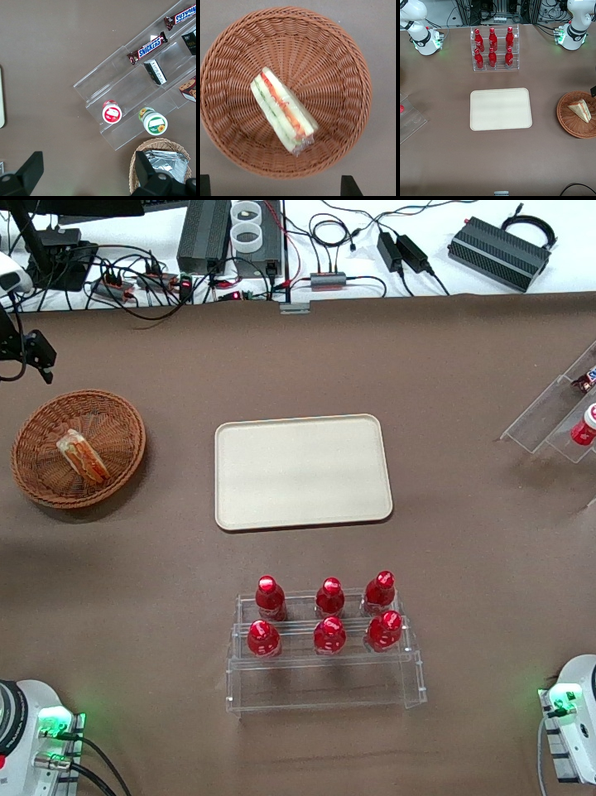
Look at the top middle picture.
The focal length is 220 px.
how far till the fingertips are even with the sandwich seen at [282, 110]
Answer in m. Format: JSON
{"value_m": 0.178}
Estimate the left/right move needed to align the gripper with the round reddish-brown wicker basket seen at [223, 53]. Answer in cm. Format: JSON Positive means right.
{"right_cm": -10.3}
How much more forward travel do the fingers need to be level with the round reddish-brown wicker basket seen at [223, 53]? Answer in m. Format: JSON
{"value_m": 0.226}
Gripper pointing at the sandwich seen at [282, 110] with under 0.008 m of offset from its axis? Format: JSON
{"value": false}
